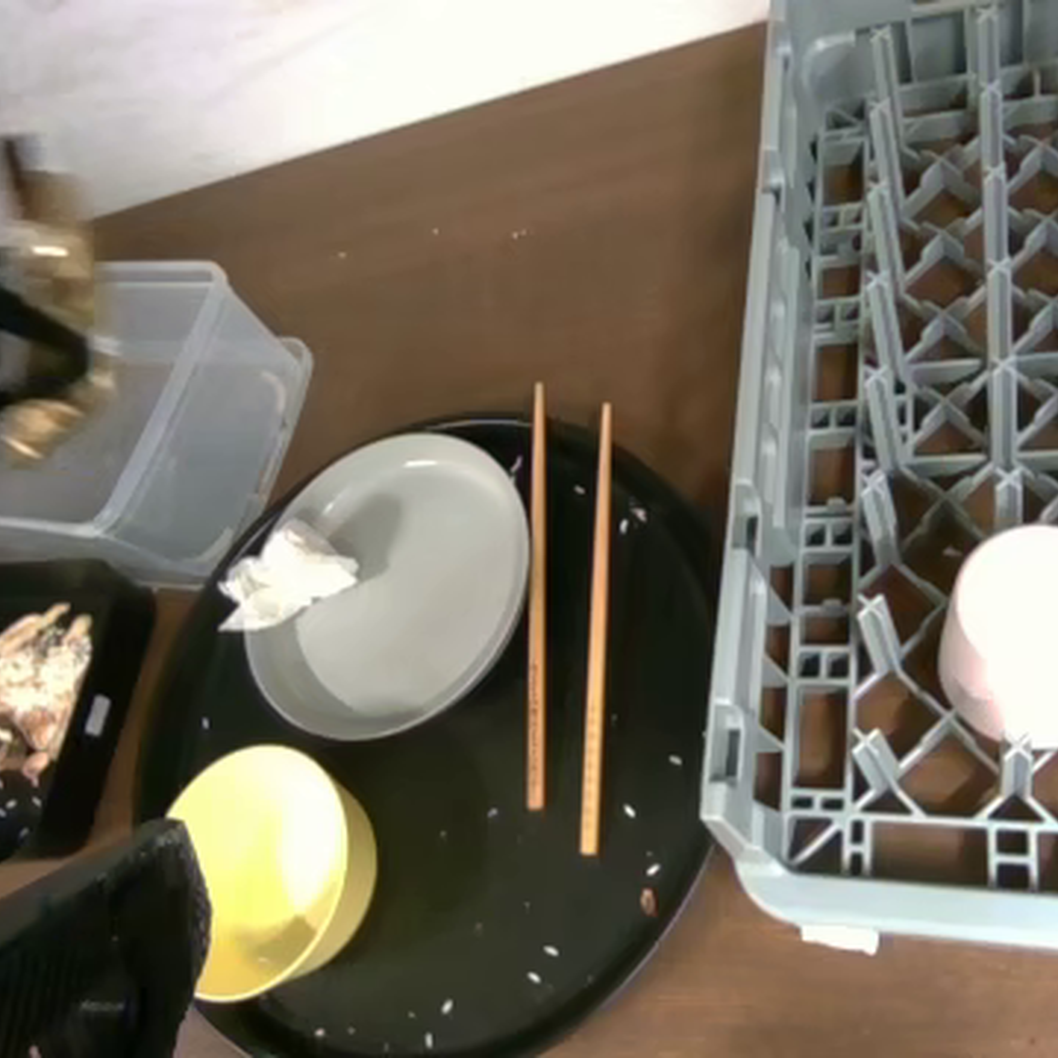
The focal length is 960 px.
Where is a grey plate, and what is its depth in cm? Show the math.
Position in the image: (386, 650)
Opposite edges: (348, 740), (440, 436)
Apparent size = √((440 − 348)² + (740 − 436)²) = 318 px
True size ≈ 18.3 cm
Distance from the camera = focal length × true size ÷ apparent size = 960 × 18.3 ÷ 318 = 55.2 cm
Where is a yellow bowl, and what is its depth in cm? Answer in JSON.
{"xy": [277, 824], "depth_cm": 50.3}
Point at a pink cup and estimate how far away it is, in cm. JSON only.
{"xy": [1033, 642], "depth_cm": 33.7}
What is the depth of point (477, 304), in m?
0.647
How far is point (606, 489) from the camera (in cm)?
52.5
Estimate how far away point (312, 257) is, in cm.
72.0
